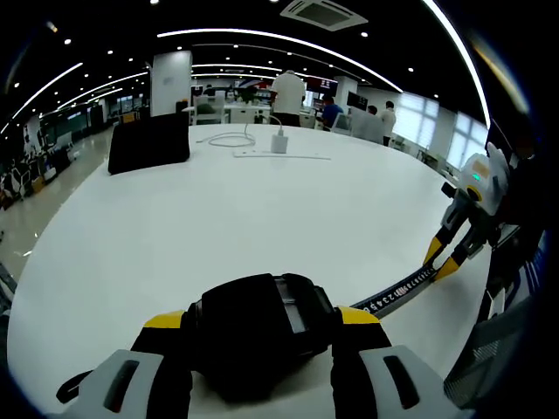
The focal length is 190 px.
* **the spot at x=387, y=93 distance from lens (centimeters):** 395
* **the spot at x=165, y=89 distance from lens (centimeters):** 342
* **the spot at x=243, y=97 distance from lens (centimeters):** 308
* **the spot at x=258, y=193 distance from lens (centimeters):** 31
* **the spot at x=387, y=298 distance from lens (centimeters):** 16
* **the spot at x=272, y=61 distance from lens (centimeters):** 432
